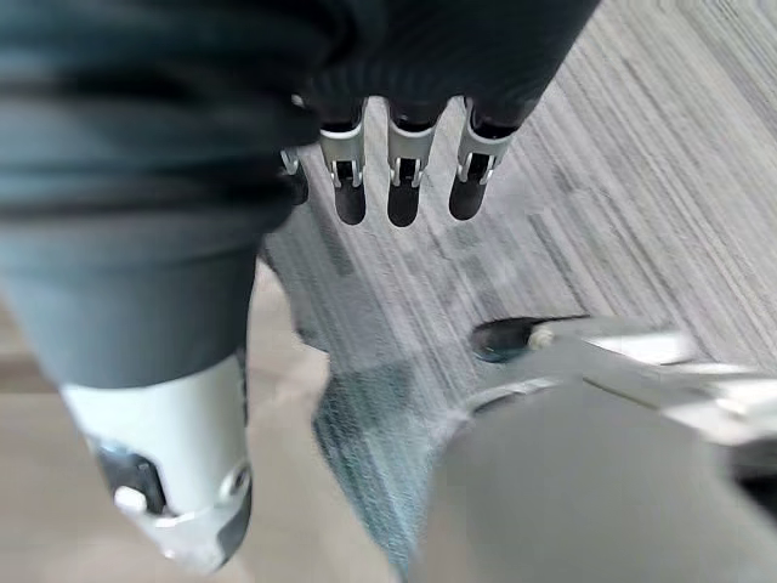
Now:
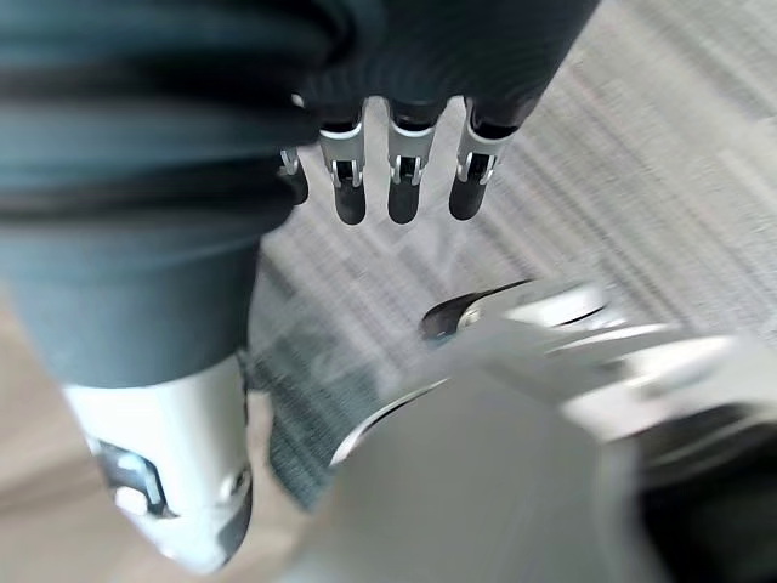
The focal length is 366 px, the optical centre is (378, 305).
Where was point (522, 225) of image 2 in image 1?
[609, 253]
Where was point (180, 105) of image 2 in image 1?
on the gripper
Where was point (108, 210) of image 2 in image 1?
on the gripper
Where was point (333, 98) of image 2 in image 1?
on the gripper
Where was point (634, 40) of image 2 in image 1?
[756, 107]
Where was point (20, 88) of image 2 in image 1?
on the gripper
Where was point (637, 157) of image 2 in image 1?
[738, 217]
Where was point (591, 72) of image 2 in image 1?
[710, 125]
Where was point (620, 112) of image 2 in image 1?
[731, 170]
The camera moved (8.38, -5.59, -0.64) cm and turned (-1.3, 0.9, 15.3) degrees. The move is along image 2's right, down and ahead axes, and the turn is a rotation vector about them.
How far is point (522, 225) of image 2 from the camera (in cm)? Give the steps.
Match in image 1: (609, 253)
Lens distortion: small
Without the rotation = (609, 253) rotated by (1.3, -0.9, -15.3) degrees = (579, 187)
Shift in x = 579 - 522 = 57 px
Pixels from centre = 579 - 378 = 201 px
Depth = (focal length * move right - pixels from centre * move ahead) / shift = (366 * 8.38 - 201 * (-0.64)) / 57 = (3067.08 - (-128.64)) / 57 = 3195.72 / 57 = 56.1 cm
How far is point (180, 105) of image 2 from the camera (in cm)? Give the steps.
Match in image 1: it moves with the camera, so can't triangulate
Depth: about 4.3 cm
